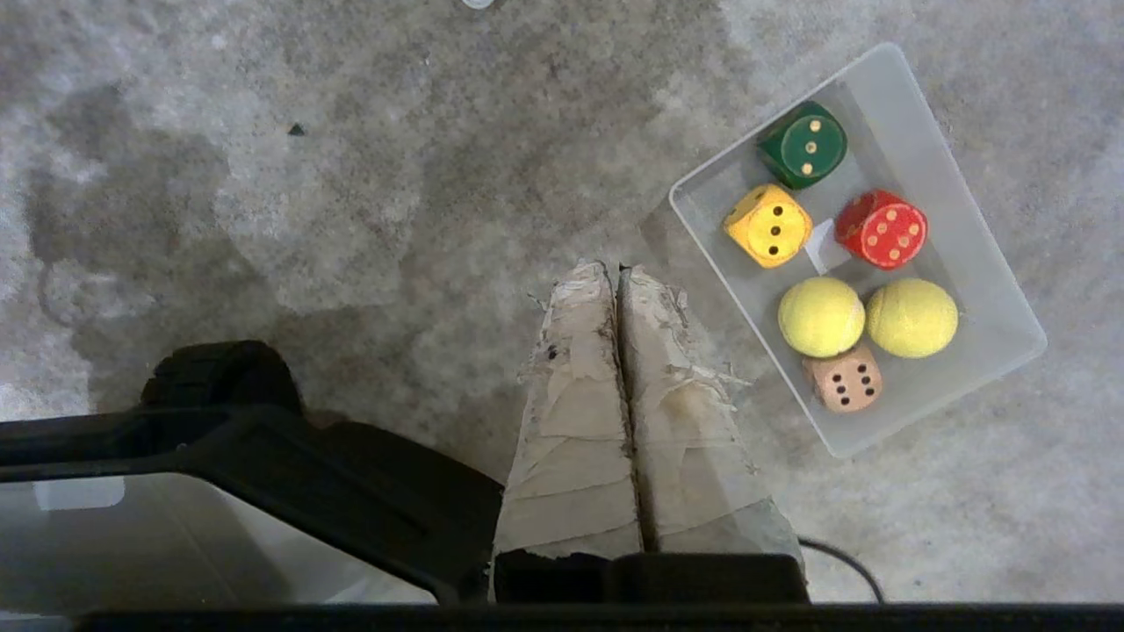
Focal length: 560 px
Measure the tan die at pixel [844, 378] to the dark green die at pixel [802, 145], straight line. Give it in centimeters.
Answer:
approx. 19.2 cm
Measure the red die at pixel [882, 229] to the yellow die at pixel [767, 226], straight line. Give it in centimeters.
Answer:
approx. 8.9 cm
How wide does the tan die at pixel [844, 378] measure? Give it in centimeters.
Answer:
approx. 5.4 cm
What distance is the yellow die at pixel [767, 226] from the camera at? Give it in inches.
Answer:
approx. 16.5 in
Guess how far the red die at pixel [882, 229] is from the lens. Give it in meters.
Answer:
approx. 0.423 m
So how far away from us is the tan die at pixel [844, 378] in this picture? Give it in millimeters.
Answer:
approx. 458 mm
